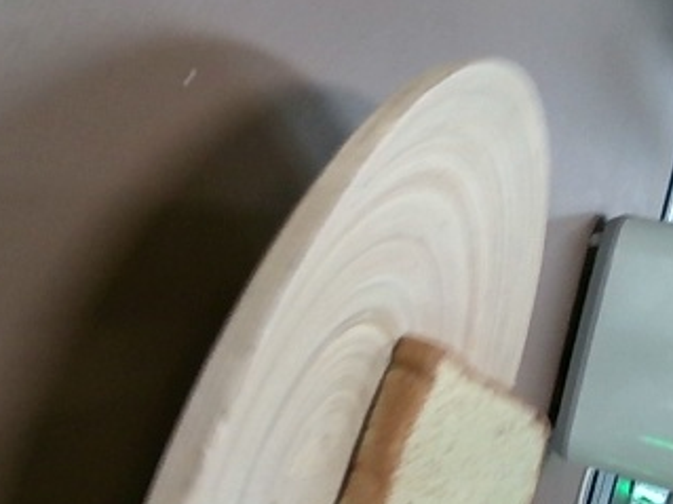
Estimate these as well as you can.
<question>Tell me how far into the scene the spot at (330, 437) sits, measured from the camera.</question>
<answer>0.238 metres</answer>
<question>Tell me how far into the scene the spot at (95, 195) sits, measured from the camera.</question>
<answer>0.183 metres</answer>
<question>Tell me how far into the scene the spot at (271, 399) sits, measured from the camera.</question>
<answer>0.194 metres</answer>
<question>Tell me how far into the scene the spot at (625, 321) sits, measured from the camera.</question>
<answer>0.773 metres</answer>
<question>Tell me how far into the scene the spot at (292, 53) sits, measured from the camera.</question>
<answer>0.249 metres</answer>
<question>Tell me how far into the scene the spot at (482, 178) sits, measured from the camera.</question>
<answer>0.277 metres</answer>
